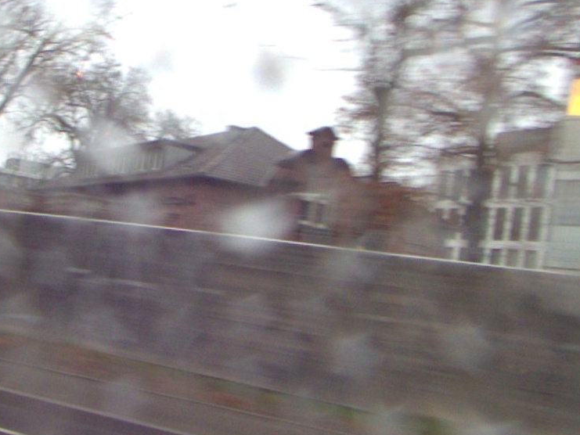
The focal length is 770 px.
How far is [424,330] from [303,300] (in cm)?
167

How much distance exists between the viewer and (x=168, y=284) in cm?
1186

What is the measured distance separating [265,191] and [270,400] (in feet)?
101

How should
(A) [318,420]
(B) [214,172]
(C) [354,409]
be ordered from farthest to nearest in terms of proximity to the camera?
(B) [214,172], (C) [354,409], (A) [318,420]

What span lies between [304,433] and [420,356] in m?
2.32

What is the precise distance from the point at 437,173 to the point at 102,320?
23346 millimetres

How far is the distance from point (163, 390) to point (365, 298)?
9.71ft

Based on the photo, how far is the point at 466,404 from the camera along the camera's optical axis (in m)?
10.3

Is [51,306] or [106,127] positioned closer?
[51,306]

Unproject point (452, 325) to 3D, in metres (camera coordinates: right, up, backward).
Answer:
(2.02, -1.35, -10.42)

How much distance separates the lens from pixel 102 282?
40.1ft

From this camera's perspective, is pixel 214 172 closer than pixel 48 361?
No

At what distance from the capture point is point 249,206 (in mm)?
40741

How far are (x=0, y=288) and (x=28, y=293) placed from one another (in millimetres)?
594

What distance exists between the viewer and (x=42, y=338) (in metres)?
12.4

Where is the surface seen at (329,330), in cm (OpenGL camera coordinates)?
(52, -150, -1088)

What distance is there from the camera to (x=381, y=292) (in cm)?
1072

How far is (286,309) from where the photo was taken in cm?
1112

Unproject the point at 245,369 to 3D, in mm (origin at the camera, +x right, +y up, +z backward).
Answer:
(-658, -2138, -11269)

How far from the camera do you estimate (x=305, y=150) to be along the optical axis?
137 feet

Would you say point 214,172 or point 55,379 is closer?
point 55,379

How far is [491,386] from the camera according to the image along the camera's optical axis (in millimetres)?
10192

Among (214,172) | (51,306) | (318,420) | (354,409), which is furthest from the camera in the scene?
(214,172)
